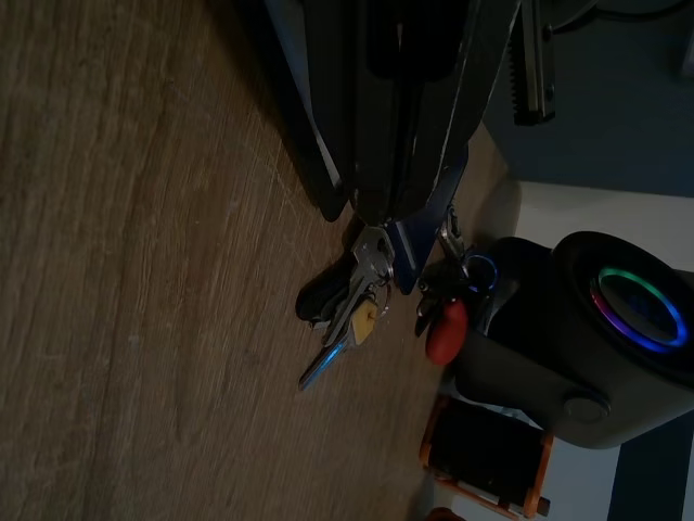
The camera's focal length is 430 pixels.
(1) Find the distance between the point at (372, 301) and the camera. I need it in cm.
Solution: 18.9
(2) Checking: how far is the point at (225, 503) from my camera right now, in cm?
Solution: 14.2
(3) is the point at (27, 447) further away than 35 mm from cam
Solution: Yes.
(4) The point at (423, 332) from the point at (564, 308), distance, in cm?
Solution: 10.4
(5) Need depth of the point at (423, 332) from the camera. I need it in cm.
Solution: 28.3
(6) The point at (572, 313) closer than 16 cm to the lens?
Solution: No.
